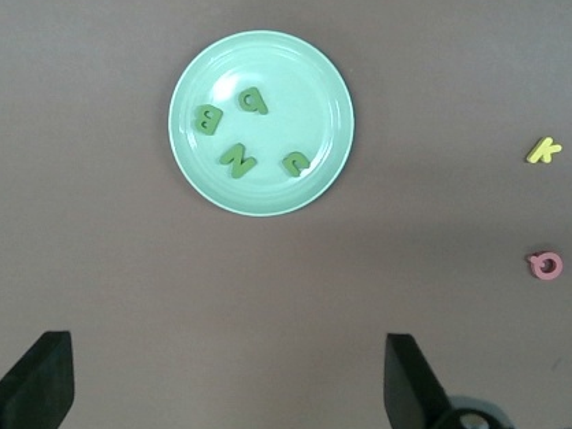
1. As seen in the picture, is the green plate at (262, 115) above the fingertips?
Yes.
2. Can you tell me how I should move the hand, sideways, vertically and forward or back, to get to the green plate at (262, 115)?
10 millimeters to the right, 77 millimeters up and 435 millimeters forward, relative to the hand.
